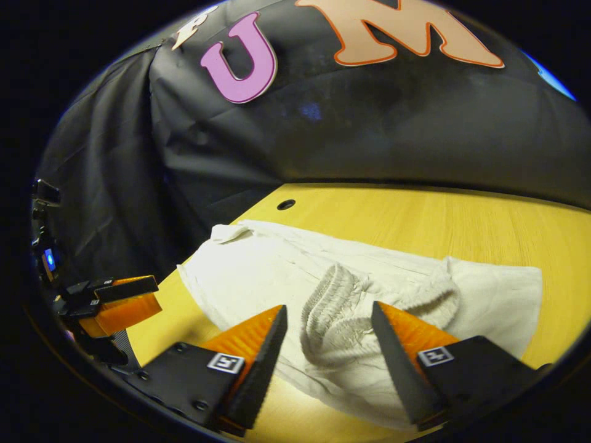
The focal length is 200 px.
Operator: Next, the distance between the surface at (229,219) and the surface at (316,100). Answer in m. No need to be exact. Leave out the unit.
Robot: 0.59
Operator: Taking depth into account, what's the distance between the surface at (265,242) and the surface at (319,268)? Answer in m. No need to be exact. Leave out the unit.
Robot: 0.15
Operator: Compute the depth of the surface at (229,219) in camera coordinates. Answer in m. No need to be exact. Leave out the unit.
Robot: 0.78
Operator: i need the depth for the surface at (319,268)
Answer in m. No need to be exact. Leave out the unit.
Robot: 0.30
